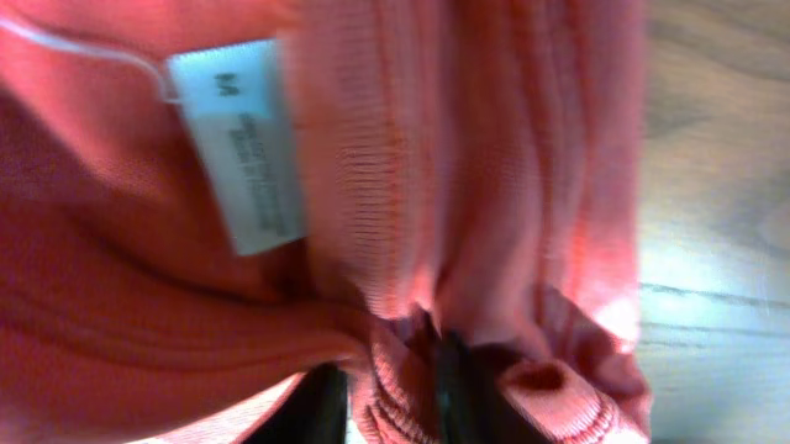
> How far is the red cloth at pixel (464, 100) from me, looking through this camera?
about 0.099 m
> Does the hand's line of travel pass the red cloth at a distance of 0.02 m or less? (yes/no)
no
